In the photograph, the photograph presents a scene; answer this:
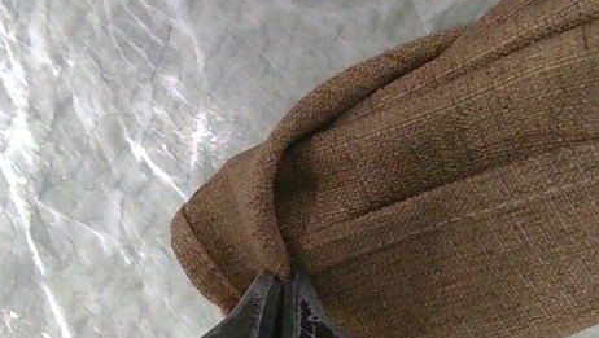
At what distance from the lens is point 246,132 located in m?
0.17

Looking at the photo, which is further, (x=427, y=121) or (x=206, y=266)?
(x=206, y=266)

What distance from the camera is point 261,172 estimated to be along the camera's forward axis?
0.14 meters

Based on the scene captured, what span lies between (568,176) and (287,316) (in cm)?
7.1

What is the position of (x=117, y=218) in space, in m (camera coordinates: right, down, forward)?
(-0.061, 0.017, 0.188)

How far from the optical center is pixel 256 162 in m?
0.14

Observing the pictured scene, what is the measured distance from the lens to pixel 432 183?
13.6 centimetres

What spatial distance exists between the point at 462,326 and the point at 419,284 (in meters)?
0.02

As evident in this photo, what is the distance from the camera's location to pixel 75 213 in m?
0.19

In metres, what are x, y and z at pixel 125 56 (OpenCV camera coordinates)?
(-0.053, -0.034, 0.173)

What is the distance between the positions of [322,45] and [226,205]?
1.98 inches

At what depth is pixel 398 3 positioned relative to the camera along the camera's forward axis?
14.5cm

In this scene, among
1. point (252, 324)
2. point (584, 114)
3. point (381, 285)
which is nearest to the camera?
point (252, 324)

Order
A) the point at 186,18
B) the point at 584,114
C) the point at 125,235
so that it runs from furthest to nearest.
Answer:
the point at 125,235, the point at 186,18, the point at 584,114

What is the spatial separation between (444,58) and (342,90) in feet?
0.08

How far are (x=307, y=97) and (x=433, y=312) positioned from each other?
0.209 feet

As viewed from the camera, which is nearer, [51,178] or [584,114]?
[584,114]

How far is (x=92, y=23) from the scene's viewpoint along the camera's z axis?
174mm

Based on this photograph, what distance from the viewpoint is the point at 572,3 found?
120 mm

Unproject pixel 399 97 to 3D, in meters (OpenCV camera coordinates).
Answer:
(0.024, -0.017, 0.136)

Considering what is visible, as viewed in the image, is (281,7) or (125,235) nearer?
(281,7)

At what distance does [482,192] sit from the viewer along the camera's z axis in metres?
0.13

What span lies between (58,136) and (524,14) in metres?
0.14
